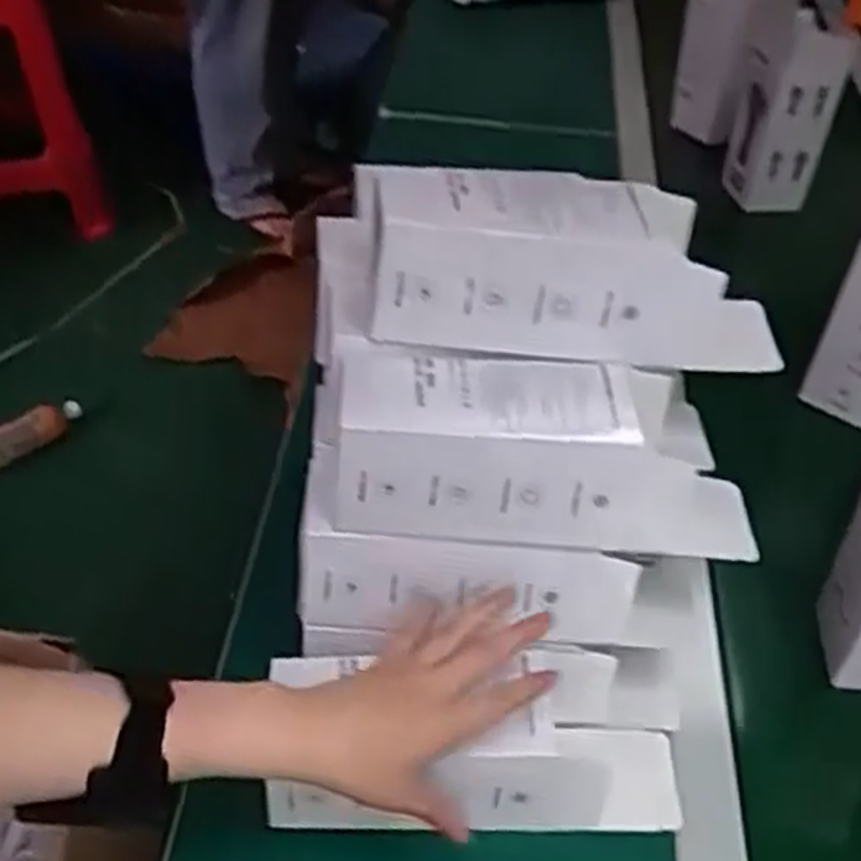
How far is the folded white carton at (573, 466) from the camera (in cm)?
58.8
